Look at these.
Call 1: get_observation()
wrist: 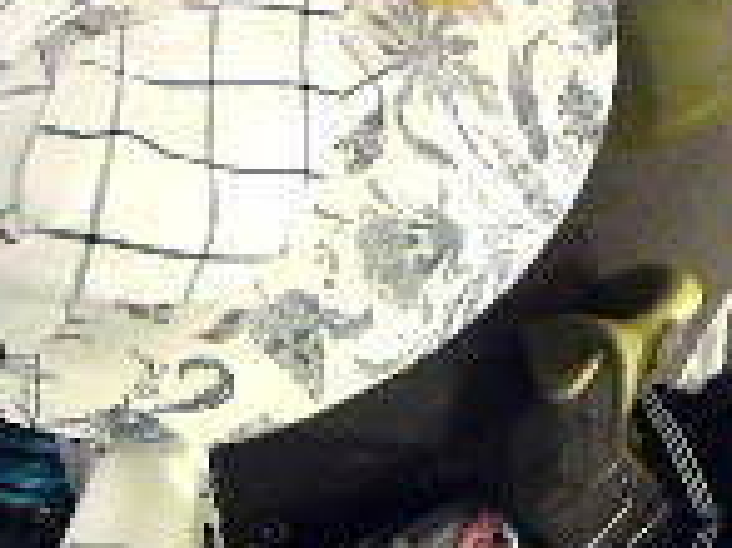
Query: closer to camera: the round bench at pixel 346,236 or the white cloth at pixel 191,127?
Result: That would be the white cloth.
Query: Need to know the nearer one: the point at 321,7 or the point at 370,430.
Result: the point at 321,7
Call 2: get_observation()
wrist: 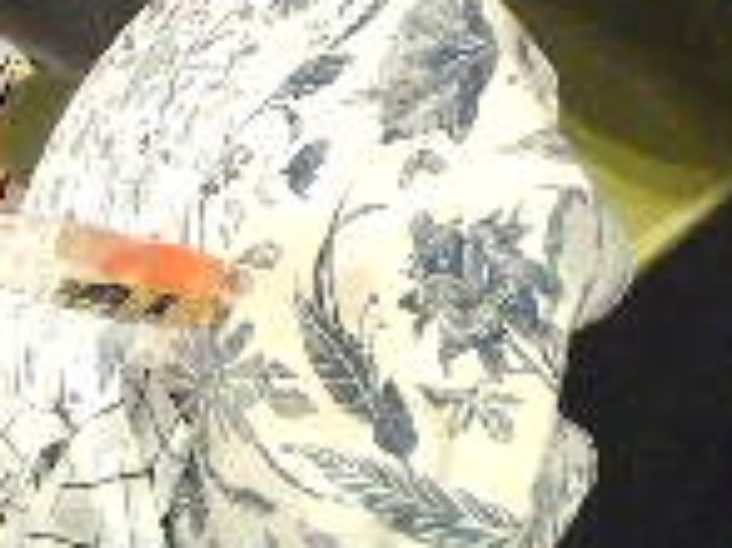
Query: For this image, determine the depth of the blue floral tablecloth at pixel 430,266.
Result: 17.6cm, roughly.
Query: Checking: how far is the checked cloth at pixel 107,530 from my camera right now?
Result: Looks like 21.5cm.
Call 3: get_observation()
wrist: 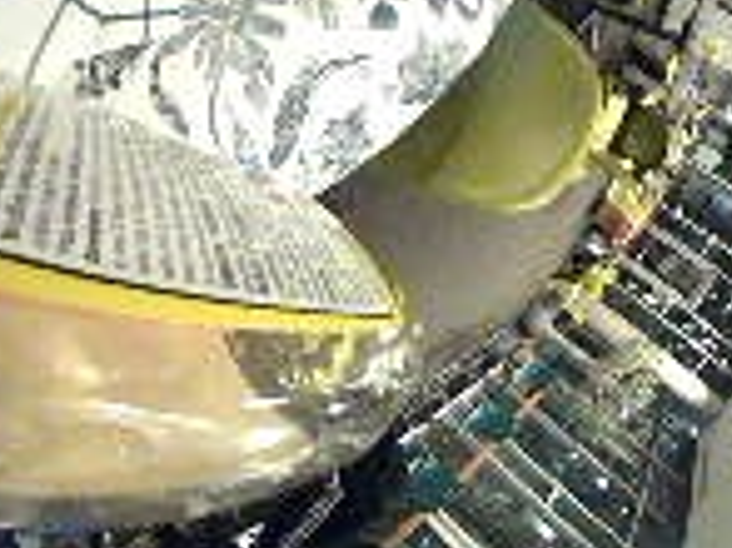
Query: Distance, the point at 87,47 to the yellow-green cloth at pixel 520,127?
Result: Around 71.5cm, point to point.
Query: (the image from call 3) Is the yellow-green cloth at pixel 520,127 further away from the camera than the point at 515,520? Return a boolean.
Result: false
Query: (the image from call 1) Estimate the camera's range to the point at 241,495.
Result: Maybe 106.3cm.
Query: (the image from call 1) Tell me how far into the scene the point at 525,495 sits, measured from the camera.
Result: Looks like 149.3cm.
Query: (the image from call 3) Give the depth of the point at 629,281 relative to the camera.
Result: The point at 629,281 sits about 445.8cm away.
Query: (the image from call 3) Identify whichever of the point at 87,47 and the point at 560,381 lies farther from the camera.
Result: It would be the point at 560,381.
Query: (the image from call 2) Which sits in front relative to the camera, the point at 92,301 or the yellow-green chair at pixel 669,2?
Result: Looks like the point at 92,301.
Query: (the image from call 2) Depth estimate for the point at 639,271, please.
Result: It's roughly 37.9cm from the lens.
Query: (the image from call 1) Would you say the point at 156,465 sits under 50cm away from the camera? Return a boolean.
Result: true
